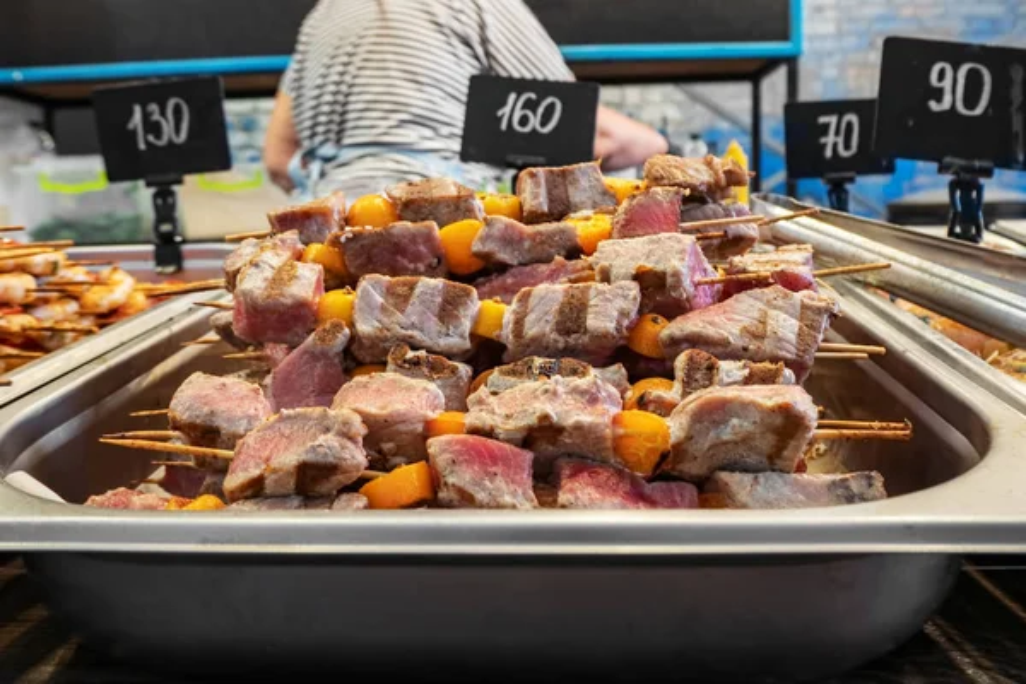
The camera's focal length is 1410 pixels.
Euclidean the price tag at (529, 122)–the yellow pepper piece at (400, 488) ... 16.6 inches
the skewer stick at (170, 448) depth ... 19.4 inches
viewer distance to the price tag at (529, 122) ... 33.2 inches
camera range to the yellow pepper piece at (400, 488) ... 18.3 inches
